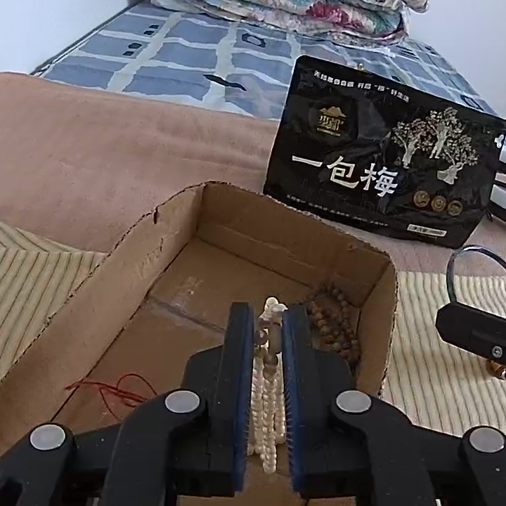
Suppose the fingers open to 30 centimetres. Is the black snack bag at pixel (370, 152) too wide to slip between them?
no

Tell me: right or left, which way does the black snack bag at pixel (370, 152) have to move to be centred across the width of the photo?
left

